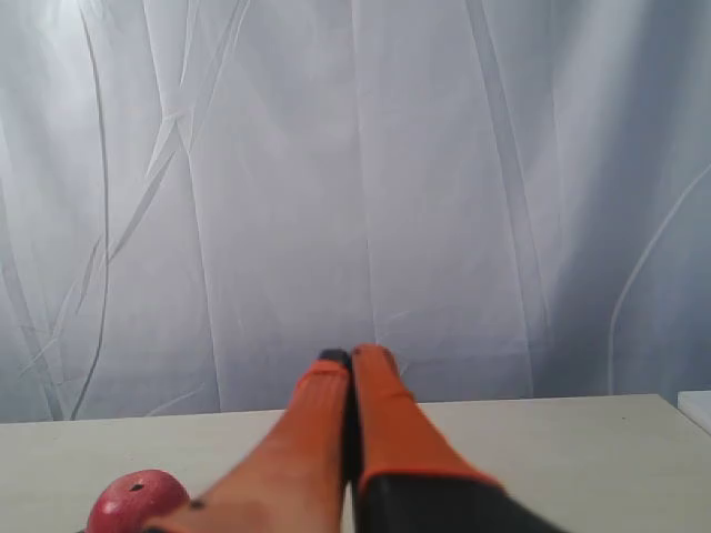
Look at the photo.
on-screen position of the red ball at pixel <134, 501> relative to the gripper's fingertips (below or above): below
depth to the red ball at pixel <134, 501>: 42 centimeters
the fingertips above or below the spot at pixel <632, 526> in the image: above
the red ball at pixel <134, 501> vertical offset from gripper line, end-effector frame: 26 centimeters down
